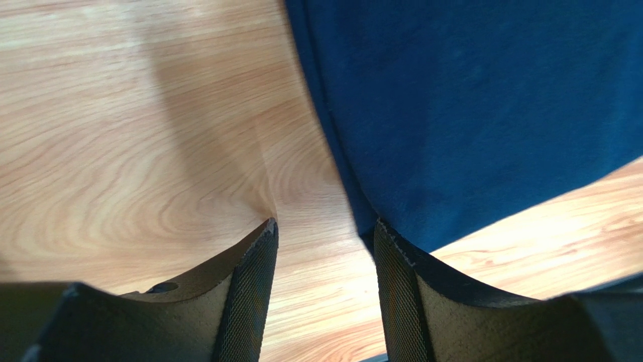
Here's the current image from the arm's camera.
Question: Which object has the greater depth, the surface at x=18, y=116 or the navy t-shirt at pixel x=468, y=113? Tell me briefly.
Answer: The navy t-shirt at pixel x=468, y=113 is further.

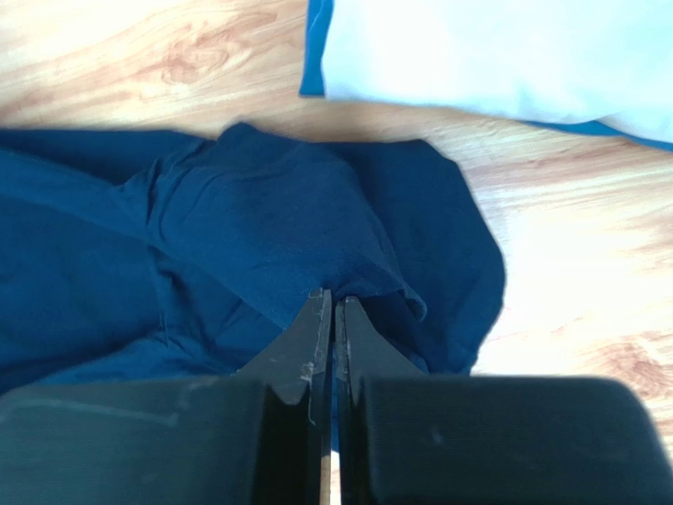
Question: Which object has the greater depth, the surface at x=620, y=33 or the surface at x=301, y=352? Tell me briefly.
Answer: The surface at x=620, y=33 is further.

